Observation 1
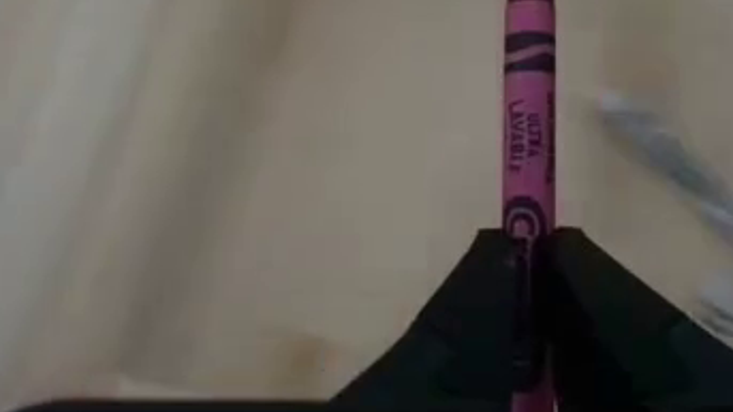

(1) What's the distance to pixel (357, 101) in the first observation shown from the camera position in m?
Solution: 0.232 m.
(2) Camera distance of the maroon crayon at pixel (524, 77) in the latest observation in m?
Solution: 0.097 m.
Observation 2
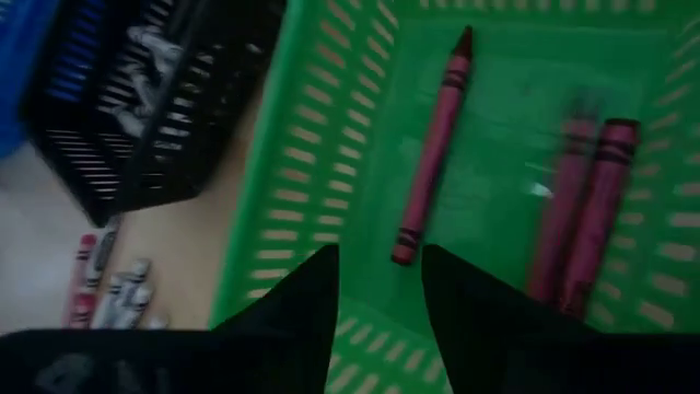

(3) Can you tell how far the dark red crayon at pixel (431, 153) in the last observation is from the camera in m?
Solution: 0.133 m.
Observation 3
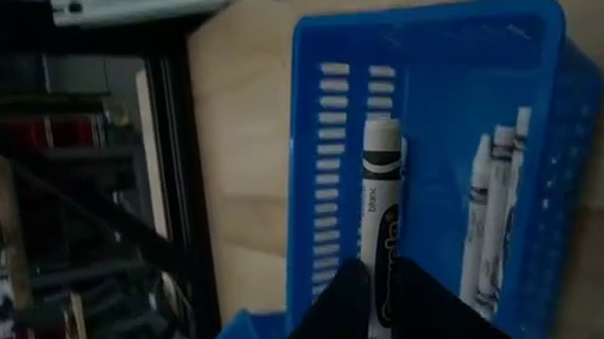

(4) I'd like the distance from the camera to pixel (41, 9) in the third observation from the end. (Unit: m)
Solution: 0.264 m.
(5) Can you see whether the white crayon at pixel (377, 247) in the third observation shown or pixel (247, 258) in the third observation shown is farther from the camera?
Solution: Pixel (247, 258) in the third observation shown.
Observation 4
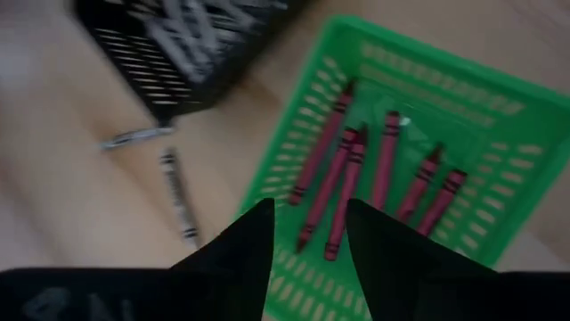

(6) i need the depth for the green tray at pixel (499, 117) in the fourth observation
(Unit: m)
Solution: 0.144 m.
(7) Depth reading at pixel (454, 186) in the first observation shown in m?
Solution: 0.220 m.
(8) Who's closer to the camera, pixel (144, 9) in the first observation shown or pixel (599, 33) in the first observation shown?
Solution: Pixel (599, 33) in the first observation shown.
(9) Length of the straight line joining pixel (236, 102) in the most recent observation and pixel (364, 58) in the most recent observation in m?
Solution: 0.099 m.
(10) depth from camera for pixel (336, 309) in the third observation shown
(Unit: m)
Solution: 0.075 m.
